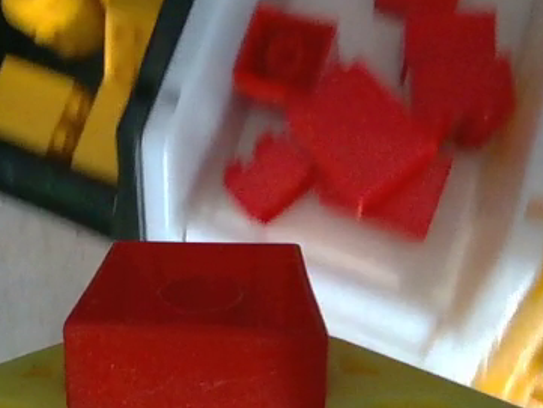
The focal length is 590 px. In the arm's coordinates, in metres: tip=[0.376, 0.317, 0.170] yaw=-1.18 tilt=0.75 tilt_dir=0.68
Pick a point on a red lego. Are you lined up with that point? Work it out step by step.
Red lego: at (194, 342)
Going straight down, the gripper lands at: (197, 370)
Error right in the image ≈ 0.007 m
Error up in the image ≈ 0.006 m
Image right, in the arm's axes = (cos(yaw), sin(yaw)) = (cos(-1.18), sin(-1.18)) = (0.381, -0.925)
Image up, in the arm's axes = (-sin(yaw), cos(yaw)) = (0.925, 0.381)
Move = error right × image right + error up × image up = 0.007 × (0.381, -0.925) + 0.006 × (0.925, 0.381) = (0.008, -0.004) m
New position = tip + move = (0.376, 0.317) + (0.008, -0.004) = (0.384, 0.313) m
Distance to move = √(0.008² + (-0.004)²) = 0.009 m
Lined up (within 0.02 m)? 0.009 < 0.02, so yes
